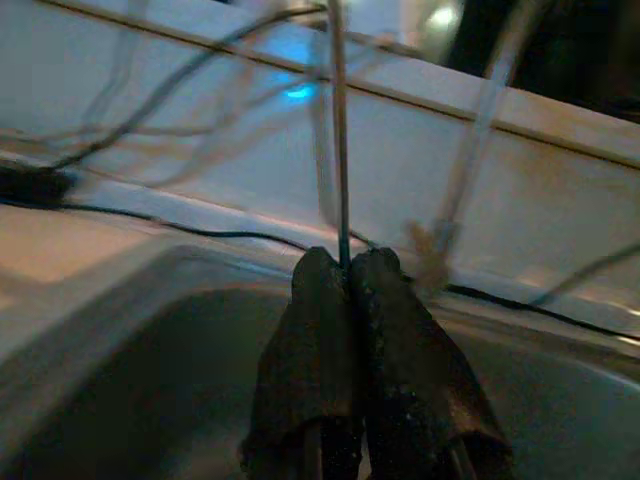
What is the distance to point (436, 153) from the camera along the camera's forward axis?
0.435 metres

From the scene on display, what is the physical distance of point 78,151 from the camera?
1.398 feet

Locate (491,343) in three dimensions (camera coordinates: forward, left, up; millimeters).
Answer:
(389, -172, -105)

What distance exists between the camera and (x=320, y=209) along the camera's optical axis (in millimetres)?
457

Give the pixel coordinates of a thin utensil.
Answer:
(339, 131)

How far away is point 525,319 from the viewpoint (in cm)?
44.4

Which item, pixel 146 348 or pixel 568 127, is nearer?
pixel 146 348

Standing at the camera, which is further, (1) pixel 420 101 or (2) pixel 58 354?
(1) pixel 420 101

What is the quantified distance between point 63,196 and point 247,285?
0.226m

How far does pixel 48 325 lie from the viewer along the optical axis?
0.219 meters

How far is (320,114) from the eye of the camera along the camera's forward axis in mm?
427

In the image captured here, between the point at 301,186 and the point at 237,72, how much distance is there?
0.443 ft

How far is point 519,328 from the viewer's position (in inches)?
16.45

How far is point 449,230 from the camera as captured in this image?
404 millimetres

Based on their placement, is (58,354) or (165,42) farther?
(165,42)

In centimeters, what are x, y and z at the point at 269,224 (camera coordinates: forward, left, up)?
(45.4, 5.3, 1.3)

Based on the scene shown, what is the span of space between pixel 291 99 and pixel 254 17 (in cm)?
8.3

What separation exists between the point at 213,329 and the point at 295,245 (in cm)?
14.9
